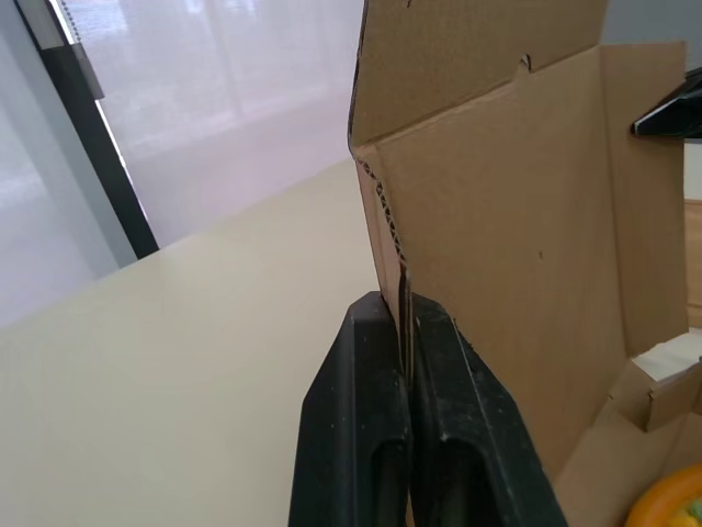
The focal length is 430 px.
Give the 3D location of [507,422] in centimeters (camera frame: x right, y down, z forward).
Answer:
(2.2, 2.2, 6.1)

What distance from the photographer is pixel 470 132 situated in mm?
121

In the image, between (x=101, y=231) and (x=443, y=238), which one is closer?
(x=443, y=238)

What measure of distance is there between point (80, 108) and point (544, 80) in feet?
1.895

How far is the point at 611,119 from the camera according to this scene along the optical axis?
208 mm

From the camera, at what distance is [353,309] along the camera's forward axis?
0.080m

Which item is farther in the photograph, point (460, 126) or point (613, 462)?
point (613, 462)

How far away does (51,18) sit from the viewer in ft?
1.621

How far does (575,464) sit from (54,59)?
2.118 feet

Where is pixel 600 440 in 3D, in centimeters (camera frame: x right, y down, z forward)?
(12.9, 9.2, 22.5)

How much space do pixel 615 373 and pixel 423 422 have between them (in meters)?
0.239

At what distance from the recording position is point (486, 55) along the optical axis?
0.122 meters

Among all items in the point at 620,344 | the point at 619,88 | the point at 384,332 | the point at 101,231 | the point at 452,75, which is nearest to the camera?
the point at 384,332

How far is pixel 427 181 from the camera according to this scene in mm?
107

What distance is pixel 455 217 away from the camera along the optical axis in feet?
0.389

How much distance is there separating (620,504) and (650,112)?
184mm

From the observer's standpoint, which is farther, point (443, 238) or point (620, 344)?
point (620, 344)

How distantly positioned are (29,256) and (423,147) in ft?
2.044

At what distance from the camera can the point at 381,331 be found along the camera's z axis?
7.4 centimetres

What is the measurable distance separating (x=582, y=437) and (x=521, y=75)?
185mm

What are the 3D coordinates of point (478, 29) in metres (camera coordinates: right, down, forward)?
(0.033, -0.063, 0.114)

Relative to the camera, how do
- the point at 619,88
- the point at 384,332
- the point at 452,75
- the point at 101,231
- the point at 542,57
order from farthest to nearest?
the point at 101,231
the point at 619,88
the point at 542,57
the point at 452,75
the point at 384,332

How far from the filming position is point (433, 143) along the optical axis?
0.108m
